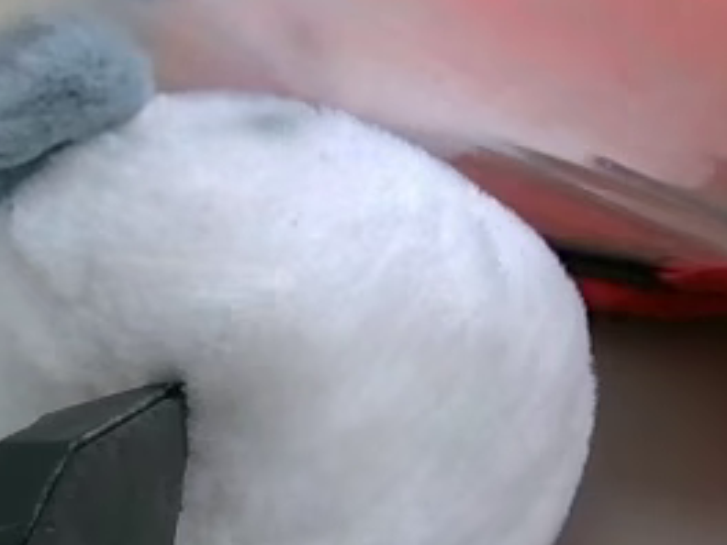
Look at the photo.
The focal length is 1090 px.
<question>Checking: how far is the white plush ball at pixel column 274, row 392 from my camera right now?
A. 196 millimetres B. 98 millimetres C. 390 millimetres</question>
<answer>B</answer>
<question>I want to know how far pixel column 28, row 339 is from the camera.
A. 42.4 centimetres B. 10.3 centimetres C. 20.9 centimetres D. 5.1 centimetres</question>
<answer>B</answer>
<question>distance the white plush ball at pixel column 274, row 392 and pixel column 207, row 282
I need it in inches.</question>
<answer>0.5 inches</answer>
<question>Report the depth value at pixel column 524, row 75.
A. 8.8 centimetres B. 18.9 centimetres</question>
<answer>A</answer>
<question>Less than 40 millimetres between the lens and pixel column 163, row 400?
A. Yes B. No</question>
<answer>B</answer>
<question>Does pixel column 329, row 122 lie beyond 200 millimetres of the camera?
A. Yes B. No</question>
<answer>B</answer>
